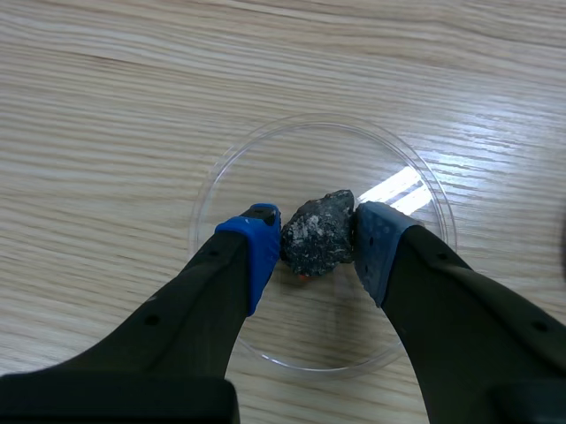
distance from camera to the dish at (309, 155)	138 mm
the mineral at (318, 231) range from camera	131 mm
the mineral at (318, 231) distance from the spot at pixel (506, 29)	119 mm
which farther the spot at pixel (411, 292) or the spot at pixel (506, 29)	The spot at pixel (506, 29)
